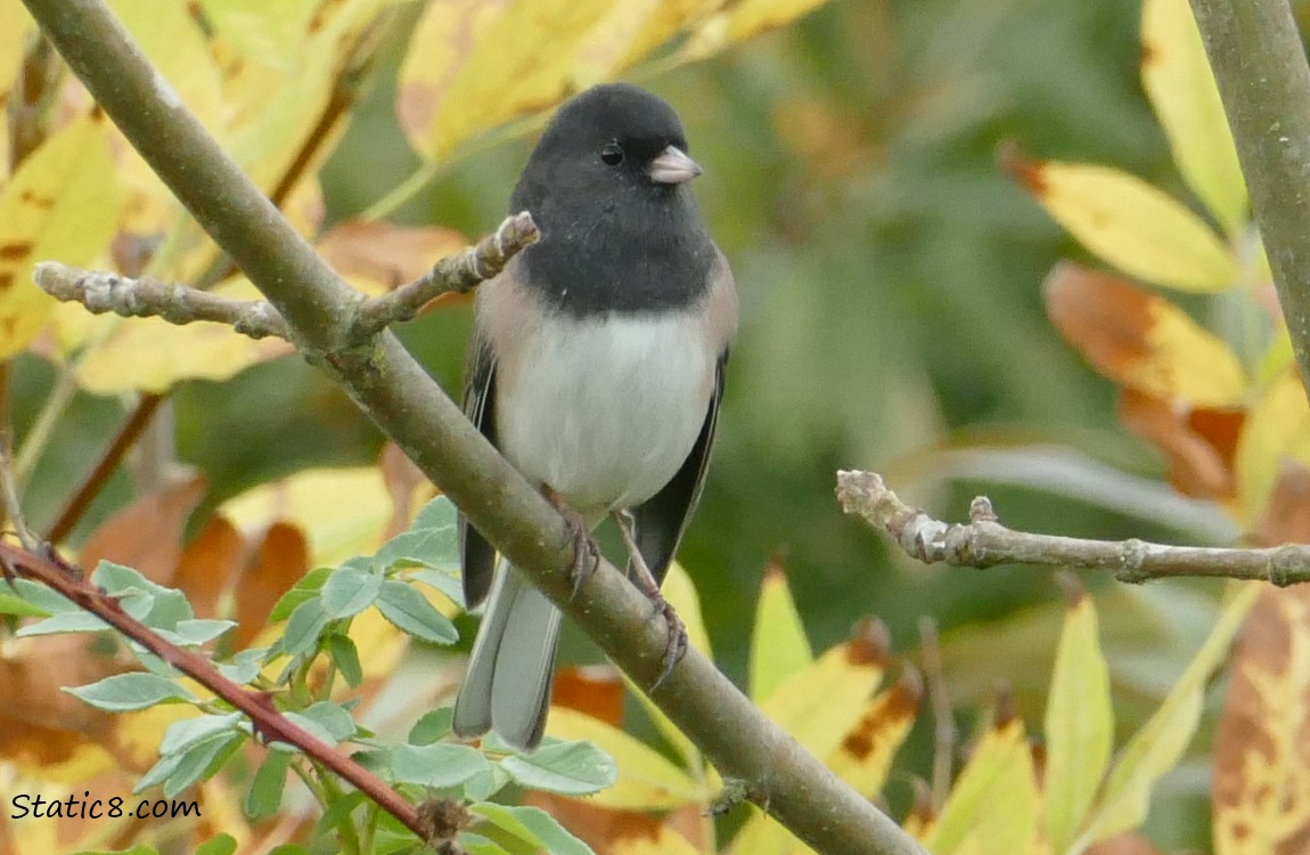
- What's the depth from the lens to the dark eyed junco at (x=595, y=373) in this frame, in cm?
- Roughly 53.3 centimeters
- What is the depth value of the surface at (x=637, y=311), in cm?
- Roughly 53.9 centimeters
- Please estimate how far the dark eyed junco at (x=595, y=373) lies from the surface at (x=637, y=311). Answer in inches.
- Roughly 0.6 inches
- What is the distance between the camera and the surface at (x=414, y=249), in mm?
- Roughly 473 millimeters
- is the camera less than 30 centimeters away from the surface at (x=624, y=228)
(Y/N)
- N
